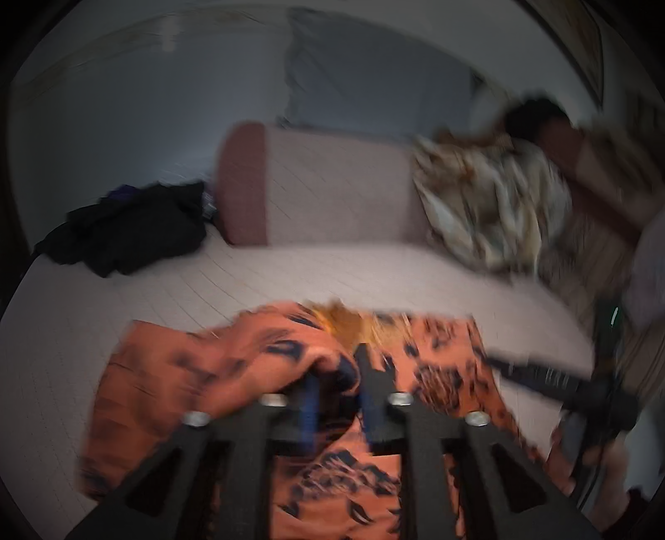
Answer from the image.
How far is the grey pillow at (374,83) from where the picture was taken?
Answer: 473 millimetres
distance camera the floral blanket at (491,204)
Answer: 436 millimetres
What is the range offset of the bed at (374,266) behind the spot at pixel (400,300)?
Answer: 64 millimetres
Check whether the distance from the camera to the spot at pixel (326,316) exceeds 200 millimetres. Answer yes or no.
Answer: yes
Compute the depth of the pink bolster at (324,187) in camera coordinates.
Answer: 459 millimetres
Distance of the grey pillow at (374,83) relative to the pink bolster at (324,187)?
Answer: 329 millimetres
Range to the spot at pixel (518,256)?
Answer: 434 millimetres
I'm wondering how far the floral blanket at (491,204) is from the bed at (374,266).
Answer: 290 millimetres
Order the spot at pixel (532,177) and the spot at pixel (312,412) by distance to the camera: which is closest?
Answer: the spot at pixel (312,412)
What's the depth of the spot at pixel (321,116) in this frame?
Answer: 495 millimetres
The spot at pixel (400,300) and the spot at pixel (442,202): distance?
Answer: 259 millimetres
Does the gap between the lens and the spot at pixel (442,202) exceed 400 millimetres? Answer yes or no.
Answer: yes
